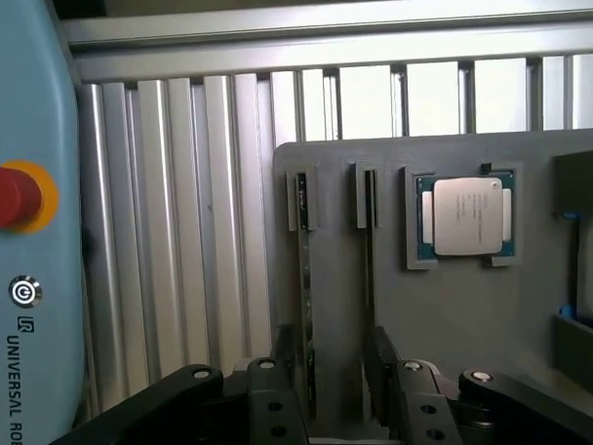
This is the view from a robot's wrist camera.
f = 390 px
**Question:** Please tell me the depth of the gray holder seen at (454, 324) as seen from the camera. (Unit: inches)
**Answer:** Its depth is about 8.9in.

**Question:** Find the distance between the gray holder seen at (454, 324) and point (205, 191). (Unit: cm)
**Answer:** They're about 17.2cm apart.

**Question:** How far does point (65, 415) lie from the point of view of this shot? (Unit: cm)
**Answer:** 20.6cm, roughly.

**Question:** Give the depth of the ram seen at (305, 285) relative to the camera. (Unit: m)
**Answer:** Estimated at 0.222m.

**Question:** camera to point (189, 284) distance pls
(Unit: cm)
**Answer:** Around 24.1cm.

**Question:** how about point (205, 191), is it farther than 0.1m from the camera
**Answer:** Yes.

